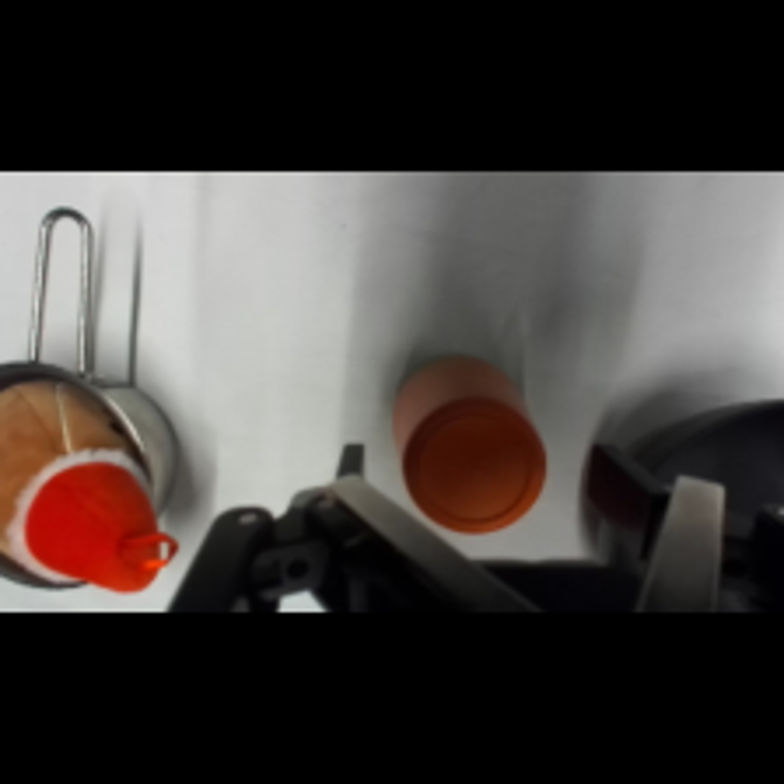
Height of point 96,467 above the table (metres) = 0.07
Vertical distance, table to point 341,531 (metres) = 0.17
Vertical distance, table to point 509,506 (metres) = 0.09
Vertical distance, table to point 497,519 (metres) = 0.09
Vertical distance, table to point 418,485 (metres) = 0.09
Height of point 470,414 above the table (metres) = 0.09
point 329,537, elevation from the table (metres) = 0.17
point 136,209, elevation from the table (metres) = 0.00
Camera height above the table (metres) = 0.26
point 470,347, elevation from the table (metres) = 0.00
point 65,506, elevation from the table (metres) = 0.09
